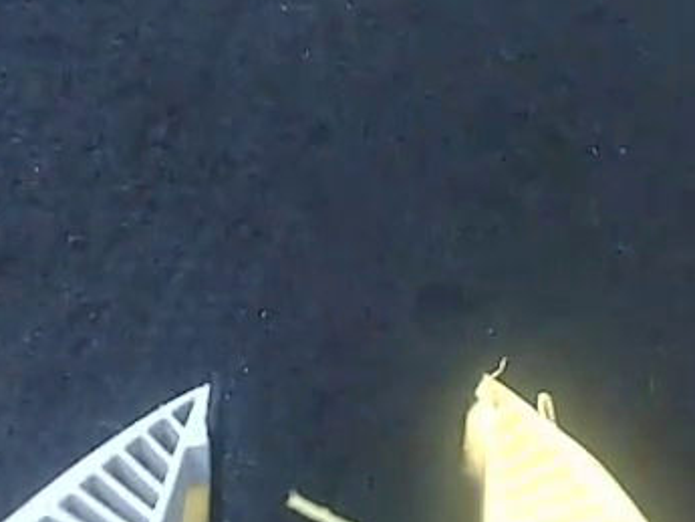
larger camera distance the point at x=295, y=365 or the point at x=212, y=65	the point at x=212, y=65
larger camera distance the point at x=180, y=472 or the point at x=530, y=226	the point at x=530, y=226
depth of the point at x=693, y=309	22 cm
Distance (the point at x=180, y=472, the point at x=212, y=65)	14 cm
